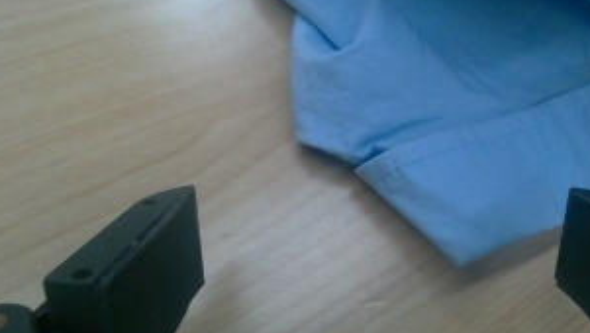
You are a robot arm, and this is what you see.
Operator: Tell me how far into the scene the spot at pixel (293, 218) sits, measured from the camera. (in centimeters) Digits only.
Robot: 12.3
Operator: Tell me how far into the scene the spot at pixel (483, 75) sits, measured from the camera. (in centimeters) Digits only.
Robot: 14.0
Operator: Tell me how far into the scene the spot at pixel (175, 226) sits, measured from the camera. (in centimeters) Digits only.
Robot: 8.3
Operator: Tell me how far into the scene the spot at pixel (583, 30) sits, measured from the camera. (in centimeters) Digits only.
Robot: 15.3
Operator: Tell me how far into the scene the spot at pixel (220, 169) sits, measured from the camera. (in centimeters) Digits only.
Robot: 13.2
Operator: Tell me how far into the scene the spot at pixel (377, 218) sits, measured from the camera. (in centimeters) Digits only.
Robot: 12.2
